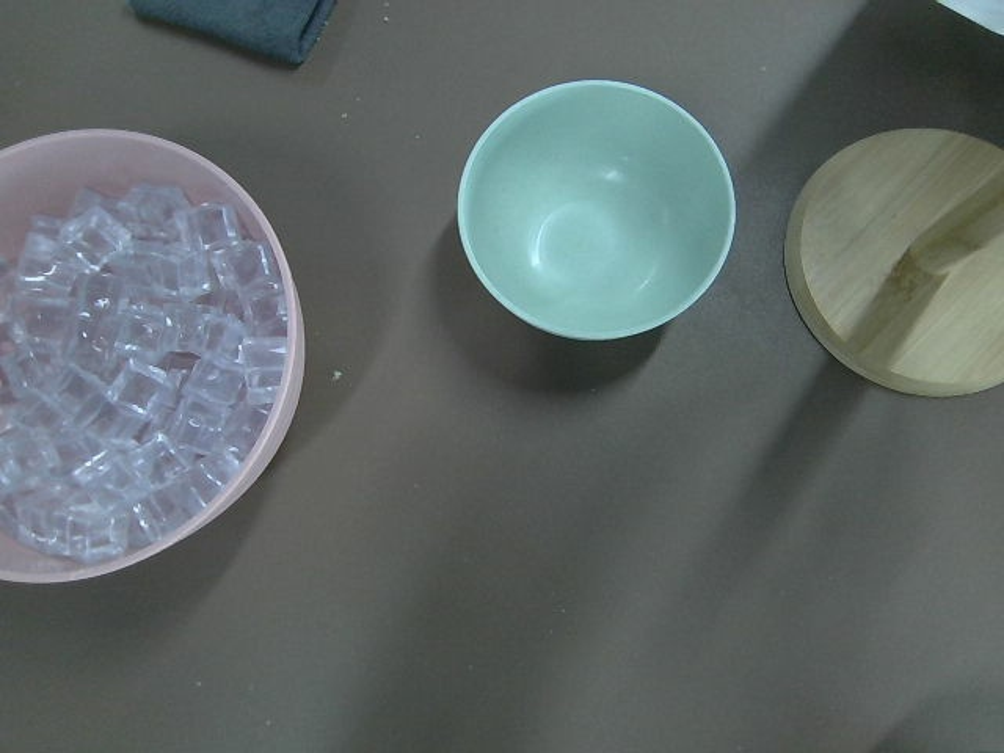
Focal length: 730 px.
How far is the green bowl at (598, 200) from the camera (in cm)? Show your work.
Physical span ≈ 13.4 cm
Edge pixels: (502, 114), (691, 304)
Apparent span = √((691 − 502)² + (304 − 114)²) = 268 px
Distance = focal length × physical span ÷ apparent span = 730 × 13.4 ÷ 268 = 36.5 cm
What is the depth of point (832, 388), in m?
0.39
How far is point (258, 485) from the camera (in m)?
0.39
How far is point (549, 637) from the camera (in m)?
0.37
